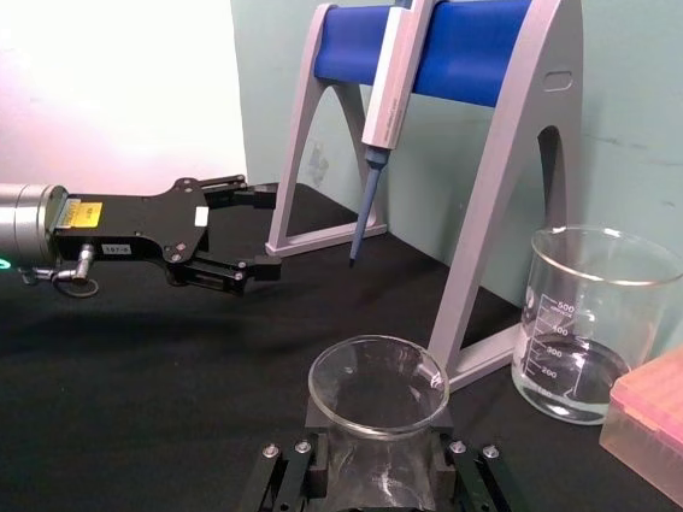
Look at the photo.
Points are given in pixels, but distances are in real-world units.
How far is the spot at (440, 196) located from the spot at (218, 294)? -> 26.8cm
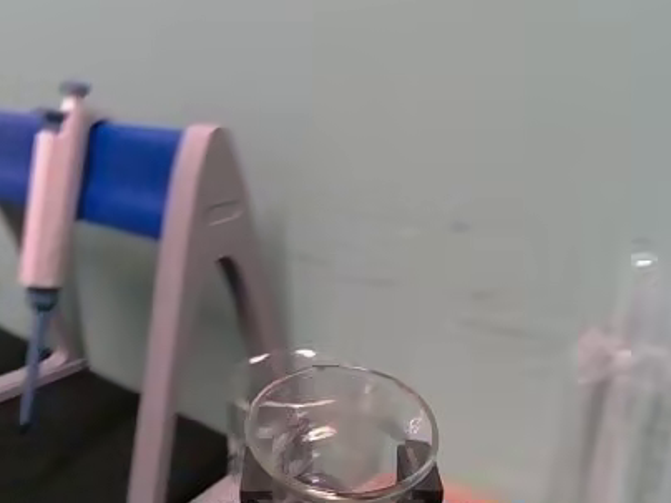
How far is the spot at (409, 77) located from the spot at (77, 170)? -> 22.3cm
